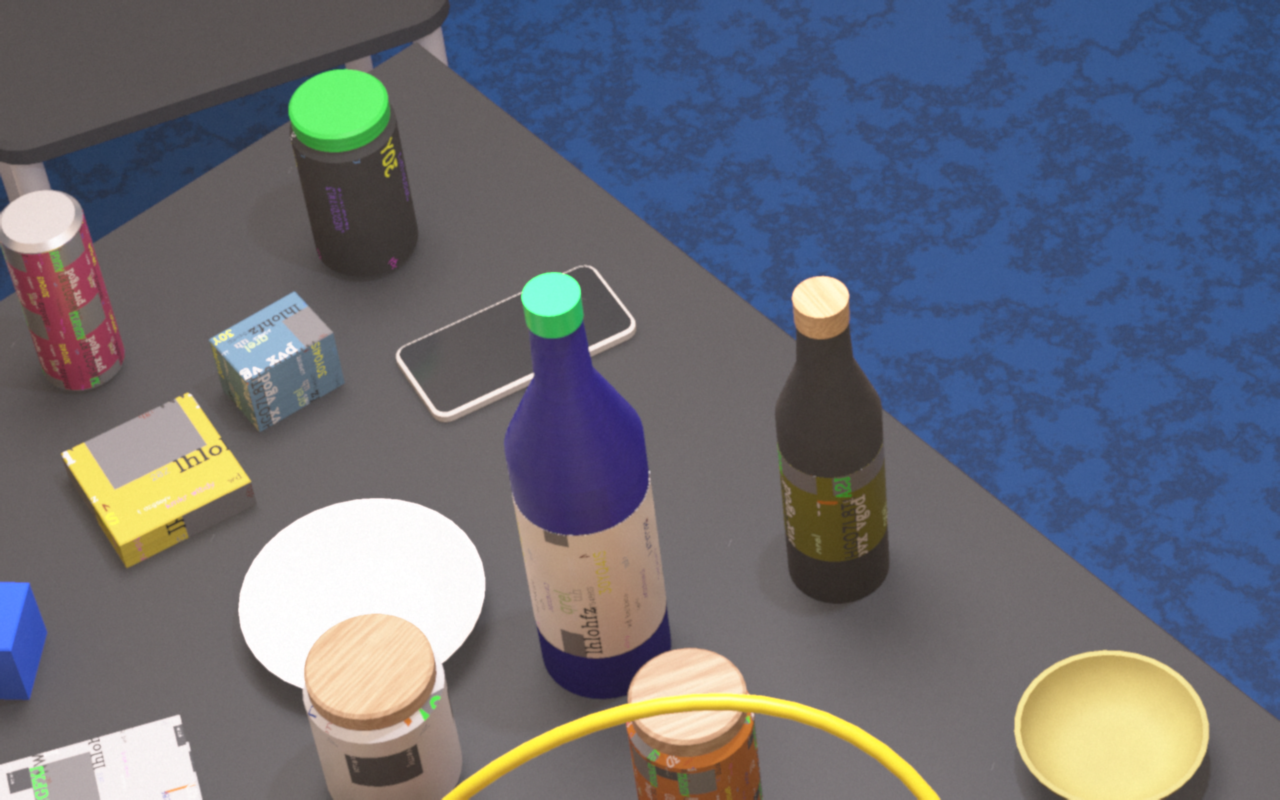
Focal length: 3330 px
| the box near (277, 361)/the jar near (694, 738) closer to camera | The jar |
| more distant: the surface at (665, 611) or the surface at (832, 62) | The surface at (832, 62) |
| point-to-point distance the bottle near (831, 455)–the surface at (832, 62) | 1.78m |
| the jar near (694, 738) to the box near (277, 361) straight line | 0.44m |
| the bottle near (831, 455) z-depth | 1.84m |
| point-to-point distance the plate near (360, 578)–the surface at (539, 365) | 0.30m |
